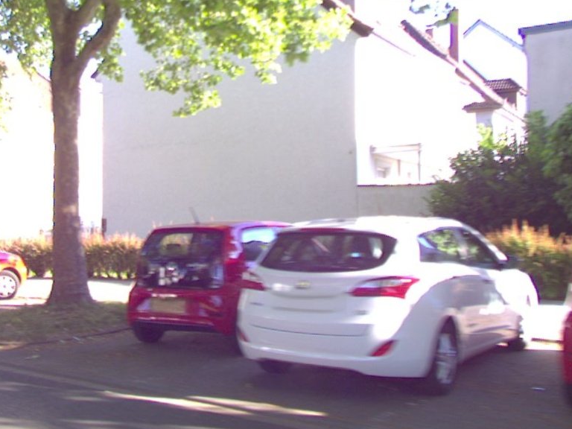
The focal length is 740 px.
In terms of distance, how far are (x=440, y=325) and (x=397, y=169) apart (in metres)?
19.4

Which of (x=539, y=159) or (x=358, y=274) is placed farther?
(x=539, y=159)

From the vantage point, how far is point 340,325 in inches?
236

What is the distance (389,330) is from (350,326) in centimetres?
29

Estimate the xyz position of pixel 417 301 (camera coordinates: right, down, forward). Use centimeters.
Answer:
(100, 66, 610)

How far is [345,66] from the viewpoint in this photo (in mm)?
22630

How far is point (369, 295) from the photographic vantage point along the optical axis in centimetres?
606

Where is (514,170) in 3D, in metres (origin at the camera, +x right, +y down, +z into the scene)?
(5.15, -0.98, 18.26)

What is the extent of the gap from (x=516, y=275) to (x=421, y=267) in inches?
102

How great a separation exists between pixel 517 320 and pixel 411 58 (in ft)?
60.5

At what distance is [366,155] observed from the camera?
911 inches

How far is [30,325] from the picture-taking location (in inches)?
366

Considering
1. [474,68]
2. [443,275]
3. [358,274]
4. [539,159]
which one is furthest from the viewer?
[474,68]

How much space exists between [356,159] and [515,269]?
47.2ft

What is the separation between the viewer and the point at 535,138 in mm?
17837

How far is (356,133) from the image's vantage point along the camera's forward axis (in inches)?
886

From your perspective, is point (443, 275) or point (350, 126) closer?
point (443, 275)

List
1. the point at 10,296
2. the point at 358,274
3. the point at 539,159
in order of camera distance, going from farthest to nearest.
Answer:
the point at 539,159 > the point at 10,296 > the point at 358,274

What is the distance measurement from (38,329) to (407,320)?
5.06 m

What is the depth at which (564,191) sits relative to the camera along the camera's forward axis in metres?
16.3

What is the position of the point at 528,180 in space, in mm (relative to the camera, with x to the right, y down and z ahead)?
(5621, -773, 18828)

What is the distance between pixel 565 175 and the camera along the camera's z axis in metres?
15.7

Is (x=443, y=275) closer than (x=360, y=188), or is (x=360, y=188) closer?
(x=443, y=275)
